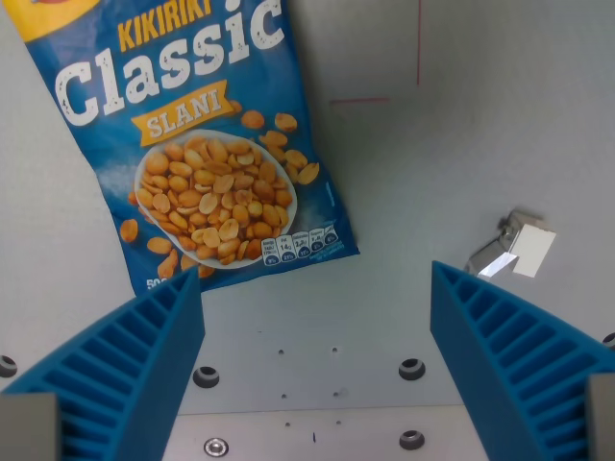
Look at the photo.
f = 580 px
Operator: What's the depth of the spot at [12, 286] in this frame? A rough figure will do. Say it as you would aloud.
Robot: thirty-eight centimetres
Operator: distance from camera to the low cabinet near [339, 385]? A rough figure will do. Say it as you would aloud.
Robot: not in frame
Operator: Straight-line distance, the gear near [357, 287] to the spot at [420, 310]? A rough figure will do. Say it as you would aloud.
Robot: gear not found
